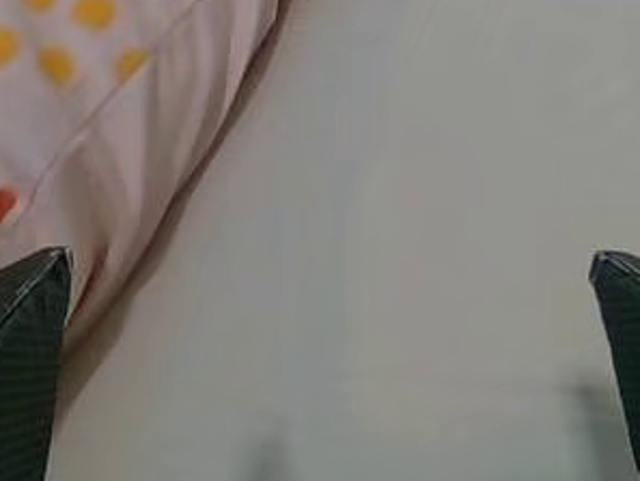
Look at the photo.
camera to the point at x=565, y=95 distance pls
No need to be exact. 239 millimeters
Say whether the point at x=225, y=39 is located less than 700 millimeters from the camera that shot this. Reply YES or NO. YES
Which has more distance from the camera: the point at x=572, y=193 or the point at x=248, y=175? the point at x=248, y=175
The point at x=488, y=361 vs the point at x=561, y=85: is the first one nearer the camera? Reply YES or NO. YES
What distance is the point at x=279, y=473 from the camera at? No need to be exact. 219 millimeters
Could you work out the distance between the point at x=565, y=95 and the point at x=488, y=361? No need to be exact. 80 millimeters
